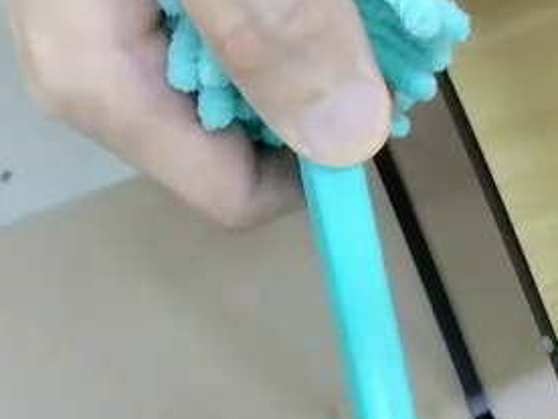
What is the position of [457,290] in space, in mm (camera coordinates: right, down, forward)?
(105, 46, 420)

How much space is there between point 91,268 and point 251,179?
30.1 cm

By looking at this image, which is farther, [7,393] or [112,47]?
[7,393]

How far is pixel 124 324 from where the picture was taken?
416 millimetres

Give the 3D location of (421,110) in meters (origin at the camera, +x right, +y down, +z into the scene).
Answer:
(0.087, -0.063, 0.449)

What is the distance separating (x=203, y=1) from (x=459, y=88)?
0.612 ft

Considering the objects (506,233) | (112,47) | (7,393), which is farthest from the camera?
(7,393)

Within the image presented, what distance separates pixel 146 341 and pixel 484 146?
23.1cm

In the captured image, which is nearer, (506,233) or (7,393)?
(506,233)

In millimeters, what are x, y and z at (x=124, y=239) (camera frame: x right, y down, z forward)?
(-91, 17, 429)

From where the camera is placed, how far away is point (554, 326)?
25.4cm

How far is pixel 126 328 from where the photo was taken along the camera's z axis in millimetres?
415

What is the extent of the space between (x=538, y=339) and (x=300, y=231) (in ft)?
0.509

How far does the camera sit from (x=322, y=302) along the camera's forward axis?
1.371ft

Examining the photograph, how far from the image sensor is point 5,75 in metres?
1.469

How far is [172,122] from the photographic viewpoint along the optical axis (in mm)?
136

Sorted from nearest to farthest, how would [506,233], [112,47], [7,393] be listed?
[112,47], [506,233], [7,393]

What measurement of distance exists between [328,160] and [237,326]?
30.6 cm

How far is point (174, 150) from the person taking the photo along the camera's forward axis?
13.8cm

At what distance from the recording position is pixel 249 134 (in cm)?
14.7

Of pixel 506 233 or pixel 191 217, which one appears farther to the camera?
pixel 191 217

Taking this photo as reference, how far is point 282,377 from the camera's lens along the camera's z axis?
40.7 cm
